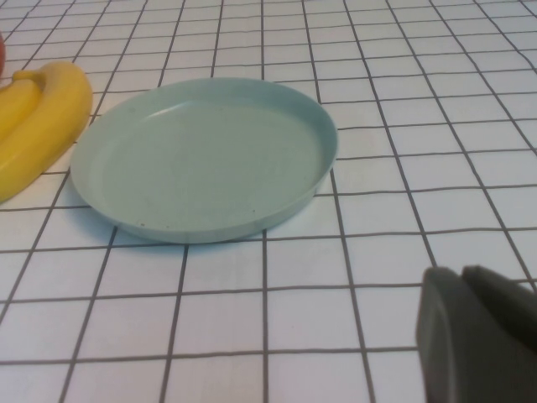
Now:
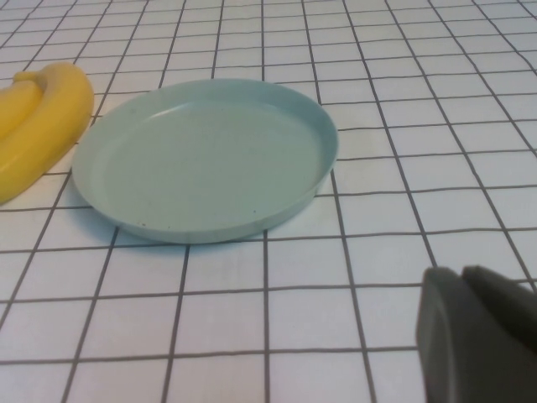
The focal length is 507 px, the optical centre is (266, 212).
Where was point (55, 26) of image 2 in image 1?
[54, 25]
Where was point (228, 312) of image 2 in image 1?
[227, 312]
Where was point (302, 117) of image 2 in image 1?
[302, 116]
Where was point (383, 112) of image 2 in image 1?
[383, 111]
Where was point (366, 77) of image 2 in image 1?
[366, 76]
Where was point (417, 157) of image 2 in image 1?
[417, 156]
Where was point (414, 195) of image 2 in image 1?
[413, 194]
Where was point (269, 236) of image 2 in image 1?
[268, 236]
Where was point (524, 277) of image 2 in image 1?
[525, 277]
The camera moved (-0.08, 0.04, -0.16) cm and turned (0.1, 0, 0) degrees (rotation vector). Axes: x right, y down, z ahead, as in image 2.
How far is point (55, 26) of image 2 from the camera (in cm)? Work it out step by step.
Match in image 1: (54, 25)
Lens distortion: small
With the camera's turn undone = (54, 25) rotated by (-0.1, 0, 0) degrees = (54, 26)
Disparity in x = 54 - 55 = -1 px, too small to triangulate
Depth ≈ 66.1 cm
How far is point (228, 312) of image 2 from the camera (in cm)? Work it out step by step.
Match in image 1: (227, 312)
Lens distortion: small
With the camera's turn undone = (227, 312) rotated by (-0.1, 0, 0) degrees = (227, 313)
Disparity in x = 227 - 228 = -1 px, too small to triangulate
Depth ≈ 28.8 cm
